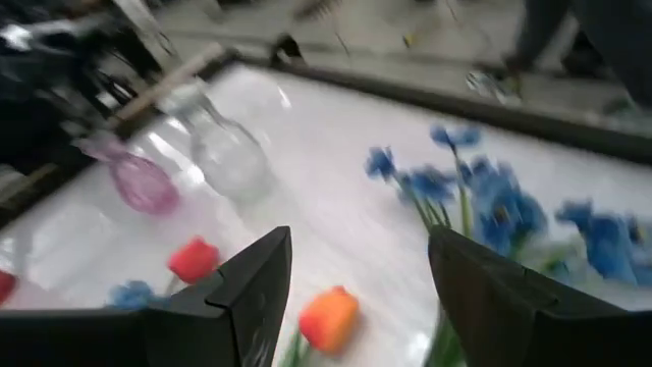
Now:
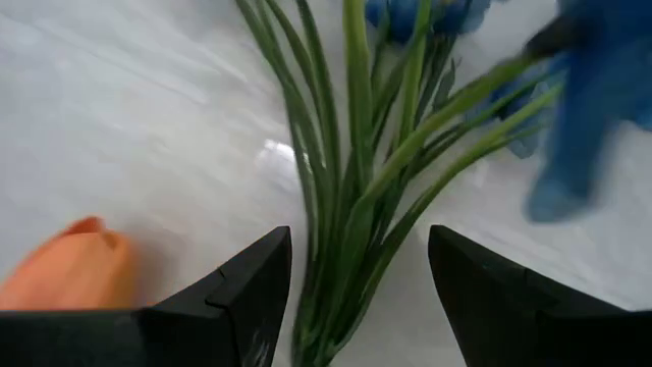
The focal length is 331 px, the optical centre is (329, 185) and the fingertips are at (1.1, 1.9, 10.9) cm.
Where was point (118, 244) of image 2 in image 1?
[351, 299]
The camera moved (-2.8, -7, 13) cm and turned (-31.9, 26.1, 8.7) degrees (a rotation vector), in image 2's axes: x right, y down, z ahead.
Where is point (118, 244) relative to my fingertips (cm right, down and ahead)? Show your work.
Match in image 1: (351, 299)
Lens distortion: small
With the camera's turn undone = (351, 299) rotated by (31.9, -26.1, -8.7) degrees = (195, 115)
Parallax in y = 115 − 244 = -129 px
Pixels from centre = 115 − 185 = -70 px
Depth = (focal length × move down − pixels from centre × move ahead) / parallax = (331 × (-7) − (-70) × 13) / (-129) = (-2317 − (-910)) / (-129) = -1407 / (-129) = 10.9 cm
Right of the camera = (x − centre x) × depth / focal length = (118 − 329) × 10.9 / 331 = -6.9 cm
Down from the camera = (y − centre y) × depth / focal length = (244 − 185) × 10.9 / 331 = 1.9 cm
From the fingertips = (right, down, depth) − fingertips = (-6.9, 1.9, 10.9) − (1.1, 1.9, 10.9) = (-8.0, 0.0, 0.0) cm
Between the fingers? no
